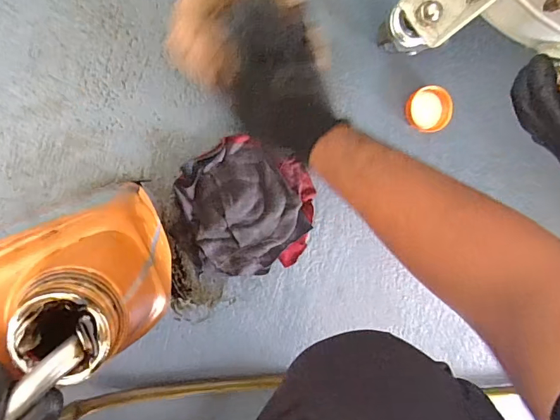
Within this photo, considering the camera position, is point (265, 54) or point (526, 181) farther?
point (526, 181)

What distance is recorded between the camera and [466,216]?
1.068 feet

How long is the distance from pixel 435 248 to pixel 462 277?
0.027 m

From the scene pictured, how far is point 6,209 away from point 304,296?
354mm

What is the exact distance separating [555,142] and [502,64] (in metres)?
0.198

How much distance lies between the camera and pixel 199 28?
452 millimetres

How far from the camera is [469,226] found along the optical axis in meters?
0.316

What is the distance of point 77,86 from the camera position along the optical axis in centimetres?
44.5

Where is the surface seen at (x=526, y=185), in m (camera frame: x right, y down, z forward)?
(0.326, -0.032, 0.597)

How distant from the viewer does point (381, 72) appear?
0.526 m

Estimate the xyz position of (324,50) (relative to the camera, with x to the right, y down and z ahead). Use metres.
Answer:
(0.049, -0.181, 0.493)

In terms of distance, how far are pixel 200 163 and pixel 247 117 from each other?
0.075 metres

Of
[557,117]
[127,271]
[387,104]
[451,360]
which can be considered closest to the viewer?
[127,271]

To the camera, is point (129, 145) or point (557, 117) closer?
point (557, 117)

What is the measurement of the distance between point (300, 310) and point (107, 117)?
0.321 m

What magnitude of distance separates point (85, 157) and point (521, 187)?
55.1 cm

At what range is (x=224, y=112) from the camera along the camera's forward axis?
0.480 meters

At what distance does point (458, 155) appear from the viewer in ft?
1.907

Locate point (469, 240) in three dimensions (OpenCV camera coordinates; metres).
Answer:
(0.130, 0.021, 0.307)

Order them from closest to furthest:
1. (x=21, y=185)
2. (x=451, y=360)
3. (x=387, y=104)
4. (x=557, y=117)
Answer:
(x=557, y=117)
(x=21, y=185)
(x=387, y=104)
(x=451, y=360)

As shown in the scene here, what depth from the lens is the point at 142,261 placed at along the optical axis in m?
0.269

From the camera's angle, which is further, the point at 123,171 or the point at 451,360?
the point at 451,360

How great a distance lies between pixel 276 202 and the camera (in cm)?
50.1
